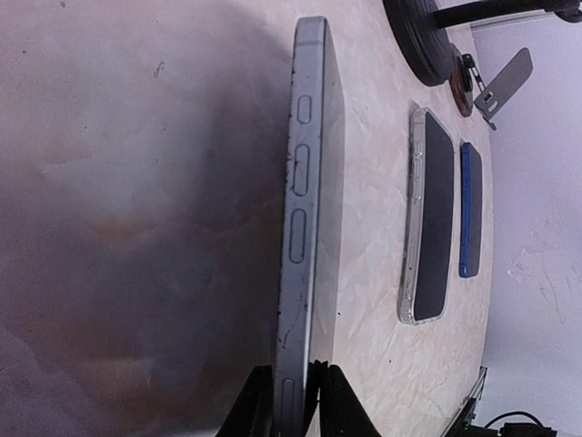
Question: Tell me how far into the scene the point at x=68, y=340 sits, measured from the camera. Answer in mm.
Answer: Its depth is about 64 millimetres.

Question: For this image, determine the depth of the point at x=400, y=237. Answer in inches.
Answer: Depth: 7.5 inches.

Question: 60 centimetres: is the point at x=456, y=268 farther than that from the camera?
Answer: No.

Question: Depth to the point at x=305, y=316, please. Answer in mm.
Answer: Looks like 67 millimetres.

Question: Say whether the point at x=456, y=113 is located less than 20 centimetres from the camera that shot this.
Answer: No.

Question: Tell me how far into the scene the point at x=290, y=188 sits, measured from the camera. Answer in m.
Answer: 0.070 metres, roughly.

